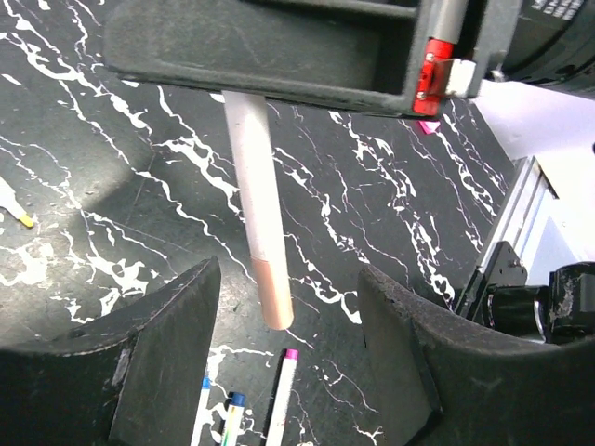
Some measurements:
| pixel (x=546, y=398)-pixel (x=41, y=47) closer to camera | Pixel (x=546, y=398) |
| distance the small cap located at (x=291, y=354) to pixel (x=41, y=47) | 10.7 inches |
| estimated depth of the small cap located at (x=291, y=354) | 11.1 inches |
| camera range to pixel (x=154, y=249) | 9.8 inches |
| range to pixel (x=176, y=216) | 10.3 inches |
| distance camera to pixel (x=103, y=157) | 9.5 inches |
| closest to lens, pixel (x=81, y=242) or pixel (x=337, y=183) | Pixel (x=81, y=242) |
